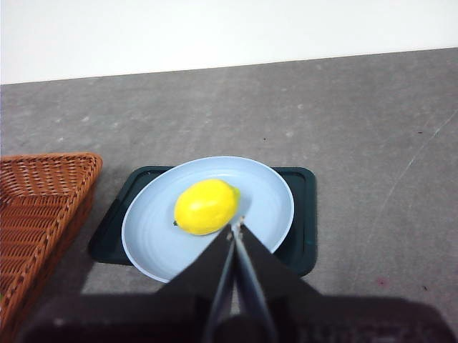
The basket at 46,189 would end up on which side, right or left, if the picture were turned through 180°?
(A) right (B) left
(A) right
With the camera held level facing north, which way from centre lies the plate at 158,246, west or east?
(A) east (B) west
(B) west
